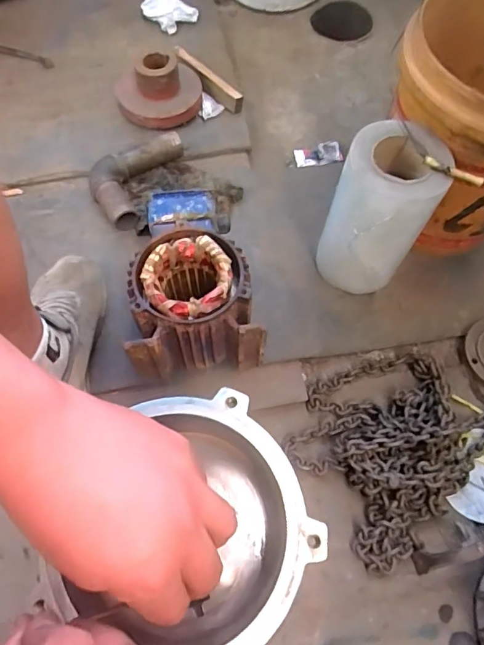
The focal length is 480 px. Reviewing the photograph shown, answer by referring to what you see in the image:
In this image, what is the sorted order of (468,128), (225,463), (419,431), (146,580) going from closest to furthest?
(146,580) → (225,463) → (468,128) → (419,431)

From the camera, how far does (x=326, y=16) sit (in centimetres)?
109.2

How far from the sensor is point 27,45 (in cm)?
105.1

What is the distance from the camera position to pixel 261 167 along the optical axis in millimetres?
933

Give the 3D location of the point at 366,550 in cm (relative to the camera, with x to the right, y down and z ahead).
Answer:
(17.1, 31.3, 65.5)

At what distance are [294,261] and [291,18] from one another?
66.9cm

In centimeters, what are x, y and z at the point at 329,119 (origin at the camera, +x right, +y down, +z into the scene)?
(18.0, -41.7, 98.2)

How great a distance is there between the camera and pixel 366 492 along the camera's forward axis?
0.661 m

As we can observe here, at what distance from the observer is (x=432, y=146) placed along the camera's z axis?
2.091ft

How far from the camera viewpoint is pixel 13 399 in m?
0.231

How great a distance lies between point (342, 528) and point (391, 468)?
0.109 metres

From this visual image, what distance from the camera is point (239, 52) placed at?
1.132 m

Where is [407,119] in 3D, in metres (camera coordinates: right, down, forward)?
(0.223, -0.273, 0.644)

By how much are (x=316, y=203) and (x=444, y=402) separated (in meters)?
0.412

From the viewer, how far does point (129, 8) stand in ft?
3.485

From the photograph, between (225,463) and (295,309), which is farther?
(295,309)

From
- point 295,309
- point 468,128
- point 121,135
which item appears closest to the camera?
point 468,128

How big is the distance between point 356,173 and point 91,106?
628 mm

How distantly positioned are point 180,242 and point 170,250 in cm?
1.7

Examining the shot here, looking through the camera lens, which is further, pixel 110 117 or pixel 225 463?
pixel 110 117

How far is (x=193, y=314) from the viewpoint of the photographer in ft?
1.957

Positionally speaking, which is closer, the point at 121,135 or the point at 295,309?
the point at 295,309

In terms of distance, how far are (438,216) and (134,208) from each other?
1.644ft
